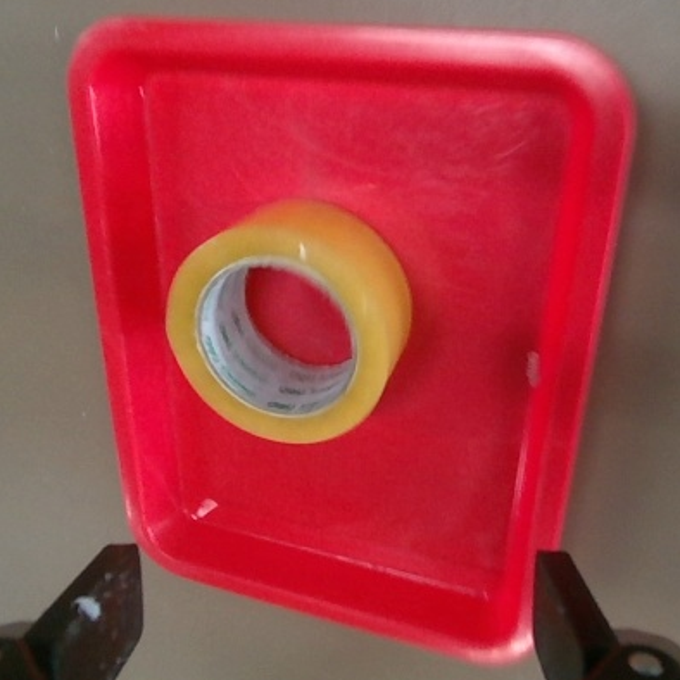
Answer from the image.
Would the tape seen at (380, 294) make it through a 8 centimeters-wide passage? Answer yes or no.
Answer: no
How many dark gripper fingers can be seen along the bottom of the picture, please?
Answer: Two gripper fingers
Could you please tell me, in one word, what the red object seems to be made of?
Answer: Plastic
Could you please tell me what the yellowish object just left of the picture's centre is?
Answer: It is a roll of packing tape.
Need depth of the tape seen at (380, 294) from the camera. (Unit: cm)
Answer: 31.8
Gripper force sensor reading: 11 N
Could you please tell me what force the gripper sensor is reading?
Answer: 11 N
